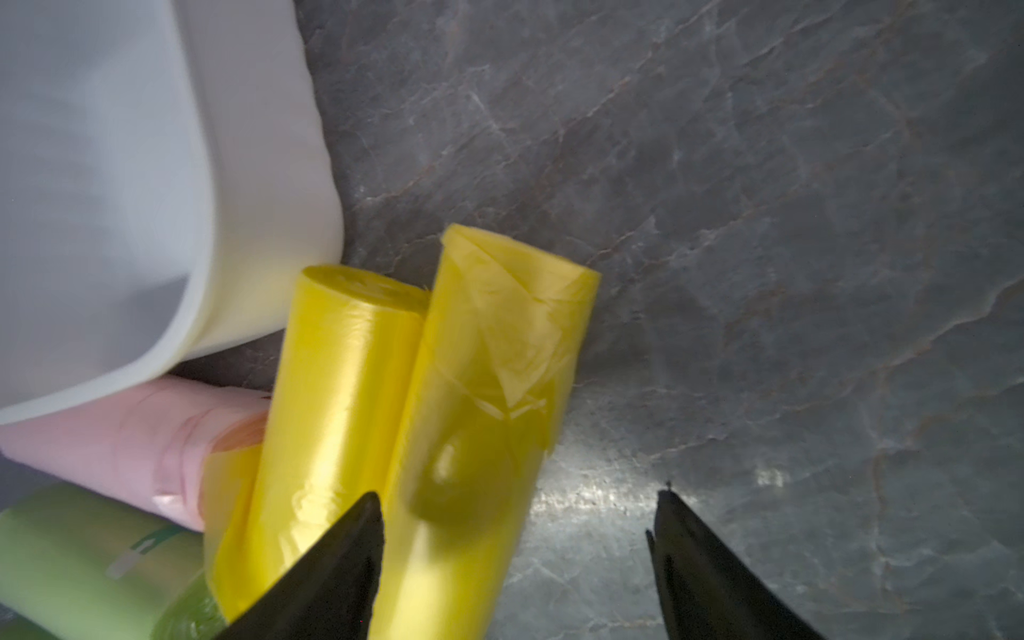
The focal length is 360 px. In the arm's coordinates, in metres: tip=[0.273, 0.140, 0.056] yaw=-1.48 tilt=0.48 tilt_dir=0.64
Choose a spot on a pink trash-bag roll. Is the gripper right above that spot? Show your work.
Pink trash-bag roll: at (129, 445)
Where the gripper would land: (546, 446)
Offset right in the image ≈ -0.146 m
Offset up in the image ≈ 0.001 m
Image right, in the arm's axes = (cos(yaw), sin(yaw)) = (cos(-1.48), sin(-1.48)) = (0.091, -0.996)
Image up, in the arm's axes = (-sin(yaw), cos(yaw)) = (0.996, 0.091)
Move = offset right × image right + offset up × image up = -0.146 × (0.091, -0.996) + 0.001 × (0.996, 0.091) = (-0.012, 0.146) m
Target = tip + move = (0.273, 0.140) + (-0.012, 0.146) = (0.261, 0.286) m
Length of the move = √((-0.012)² + 0.146²) = 0.146 m
Lined up (within 0.02 m)? 0.146 ≥ 0.02, so no
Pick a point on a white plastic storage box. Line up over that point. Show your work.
White plastic storage box: at (168, 196)
Where the gripper would land: (546, 446)
Offset right in the image ≈ -0.187 m
Offset up in the image ≈ 0.096 m
Image right, in the arm's axes = (cos(yaw), sin(yaw)) = (cos(-1.48), sin(-1.48)) = (0.091, -0.996)
Image up, in the arm's axes = (-sin(yaw), cos(yaw)) = (0.996, 0.091)
Move = offset right × image right + offset up × image up = -0.187 × (0.091, -0.996) + 0.096 × (0.996, 0.091) = (0.079, 0.195) m
Target = tip + move = (0.273, 0.140) + (0.079, 0.195) = (0.352, 0.335) m
Length of the move = √(0.079² + 0.195²) = 0.210 m
Lined up before moving (within 0.02 m)? 0.210 ≥ 0.02, so no
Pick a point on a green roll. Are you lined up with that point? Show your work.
Green roll: at (101, 569)
Where the gripper would land: (546, 446)
Offset right in the image ≈ -0.196 m
Offset up in the image ≈ -0.064 m
Image right, in the arm's axes = (cos(yaw), sin(yaw)) = (cos(-1.48), sin(-1.48)) = (0.091, -0.996)
Image up, in the arm's axes = (-sin(yaw), cos(yaw)) = (0.996, 0.091)
Move = offset right × image right + offset up × image up = -0.196 × (0.091, -0.996) + (-0.064) × (0.996, 0.091) = (-0.082, 0.189) m
Target = tip + move = (0.273, 0.140) + (-0.082, 0.189) = (0.191, 0.329) m
Length of the move = √((-0.082)² + 0.189²) = 0.206 m
Lined up (within 0.02 m)? 0.206 ≥ 0.02, so no
